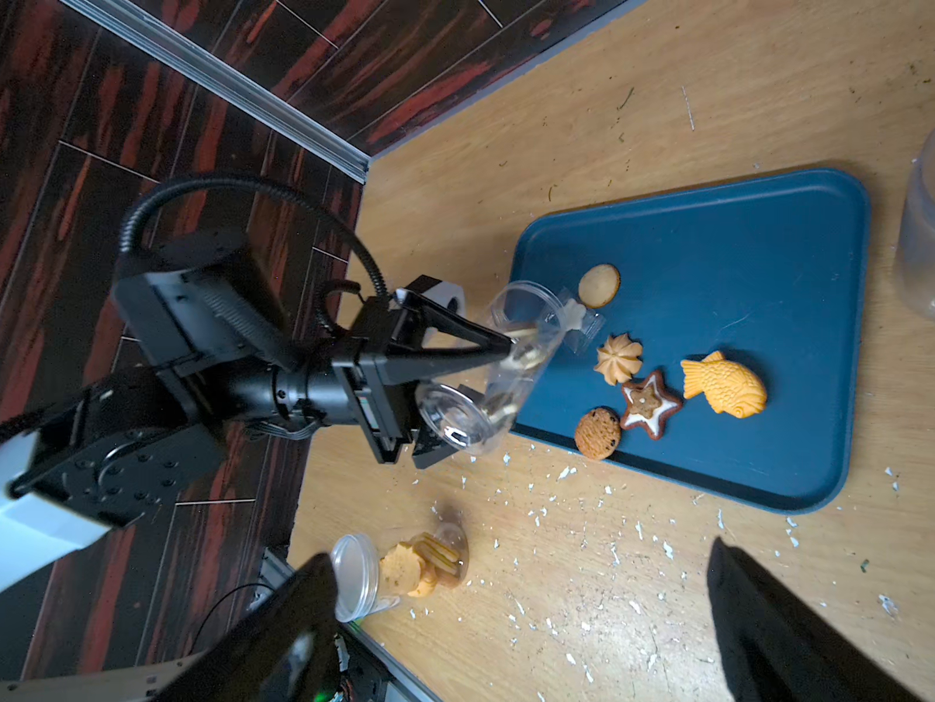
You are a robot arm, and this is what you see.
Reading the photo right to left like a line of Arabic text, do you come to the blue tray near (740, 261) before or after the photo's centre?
before
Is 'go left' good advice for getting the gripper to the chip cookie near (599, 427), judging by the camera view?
no
